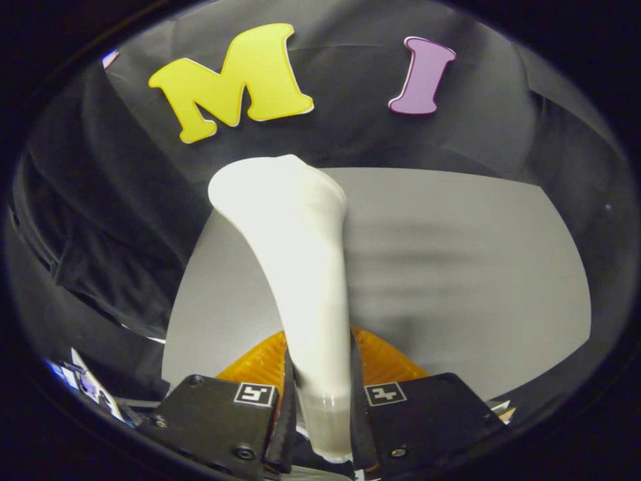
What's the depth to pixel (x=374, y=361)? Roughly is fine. 9 cm
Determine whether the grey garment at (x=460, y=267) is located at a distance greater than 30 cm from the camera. no
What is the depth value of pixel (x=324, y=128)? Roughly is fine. 48 cm
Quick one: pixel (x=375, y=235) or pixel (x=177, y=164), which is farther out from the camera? pixel (x=177, y=164)
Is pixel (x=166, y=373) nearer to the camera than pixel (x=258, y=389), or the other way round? pixel (x=258, y=389)
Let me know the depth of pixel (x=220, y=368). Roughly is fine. 15 cm
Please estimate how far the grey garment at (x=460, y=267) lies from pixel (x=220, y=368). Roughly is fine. 26 cm
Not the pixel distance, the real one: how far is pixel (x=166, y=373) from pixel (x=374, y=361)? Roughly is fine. 22 cm
